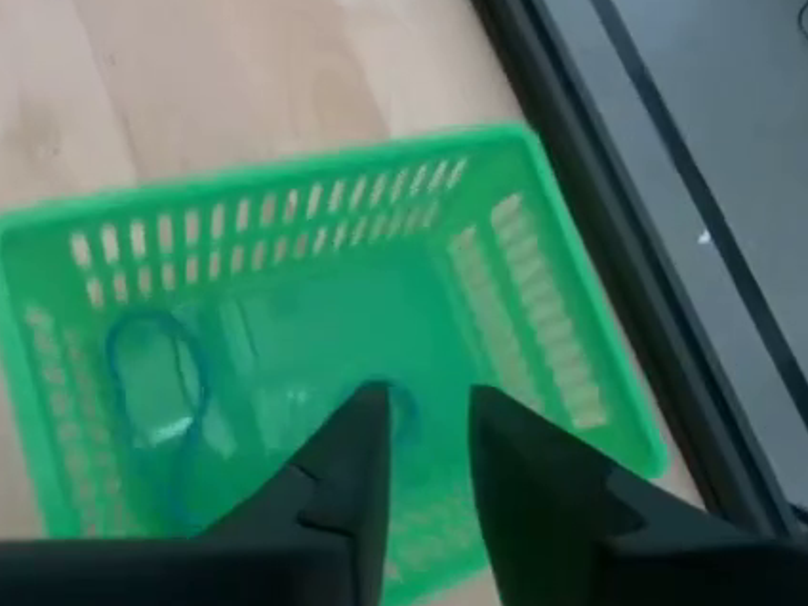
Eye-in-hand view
Q1. gripper pushed 0.2 metres where it points... still short of the green basket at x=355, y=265? Return a boolean.
A1. False

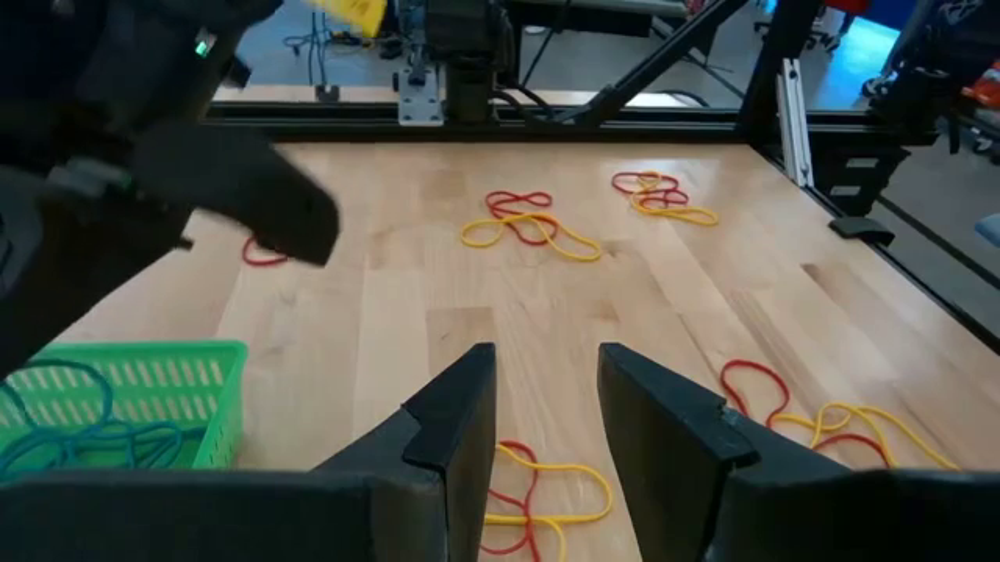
Q2. gripper pushed 0.26 metres where it points... still short of the green basket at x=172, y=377? Return a boolean.
A2. False

